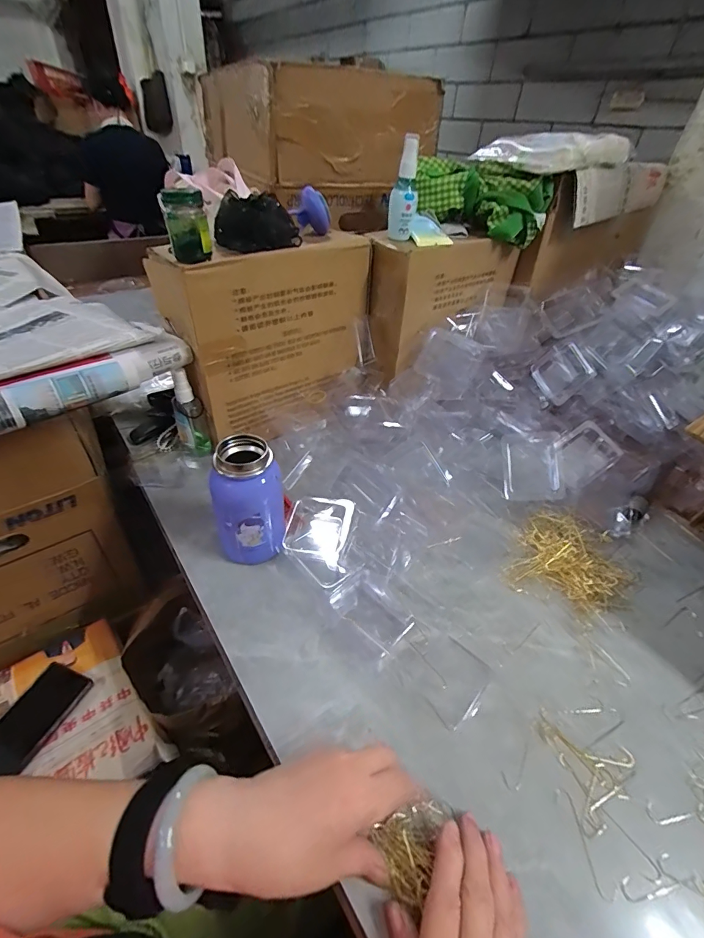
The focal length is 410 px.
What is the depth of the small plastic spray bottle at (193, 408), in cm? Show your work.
Opposite edges: (178, 369), (200, 456)
Real size ≈ 12.7 cm
Size in the image = sqrt((200 - 178)^2 + (456 - 369)^2) = 90 px
Distance = focal length * real size / size in the image = 410 * 12.7 / 90 = 57.9 cm
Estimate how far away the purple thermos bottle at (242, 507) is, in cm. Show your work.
Opposite edges: (238, 434), (259, 564)
Real size ≈ 14.4 cm
Size in the image = sqrt((259 - 238)^2 + (564 - 434)^2) = 132 px
Distance = focal length * real size / size in the image = 410 * 14.4 / 132 = 44.7 cm
